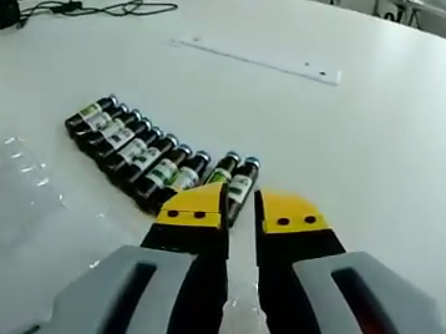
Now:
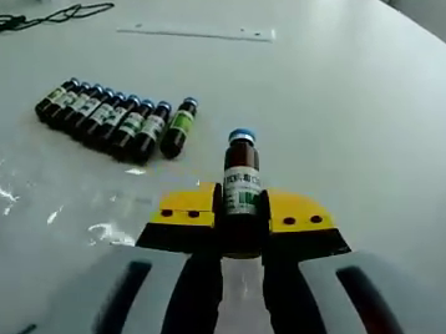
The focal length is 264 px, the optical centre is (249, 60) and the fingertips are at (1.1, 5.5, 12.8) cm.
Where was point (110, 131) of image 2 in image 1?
[136, 175]
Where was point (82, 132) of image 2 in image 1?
[108, 166]
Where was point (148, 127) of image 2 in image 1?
[179, 182]
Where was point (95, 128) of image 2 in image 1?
[121, 167]
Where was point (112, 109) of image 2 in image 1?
[145, 147]
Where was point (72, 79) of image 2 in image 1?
[111, 95]
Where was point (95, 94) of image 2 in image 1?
[130, 121]
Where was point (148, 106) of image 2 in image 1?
[186, 152]
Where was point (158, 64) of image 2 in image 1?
[209, 94]
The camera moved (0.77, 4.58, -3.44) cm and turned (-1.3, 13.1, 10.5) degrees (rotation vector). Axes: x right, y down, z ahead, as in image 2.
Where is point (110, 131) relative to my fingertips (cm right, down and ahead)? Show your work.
Same point in image 1: (136, 175)
Lens distortion: too large to triangulate
Depth ≈ 19.8 cm
Right of the camera ≈ -12.0 cm
Down from the camera ≈ 6.1 cm
From the fingertips = (right, down, depth) - fingertips = (-12.0, 6.1, 19.8) - (1.1, 5.5, 12.8) = (-13.1, 0.6, 7.0) cm
Would closing now pinch that exact spot? no
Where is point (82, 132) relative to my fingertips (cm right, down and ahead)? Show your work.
Same point in image 1: (108, 166)
Lens distortion: too large to triangulate
Depth ≈ 19.6 cm
Right of the camera ≈ -15.0 cm
Down from the camera ≈ 6.5 cm
From the fingertips = (right, down, depth) - fingertips = (-15.0, 6.5, 19.6) - (1.1, 5.5, 12.8) = (-16.1, 1.0, 6.8) cm
Would closing now pinch that exact spot? no
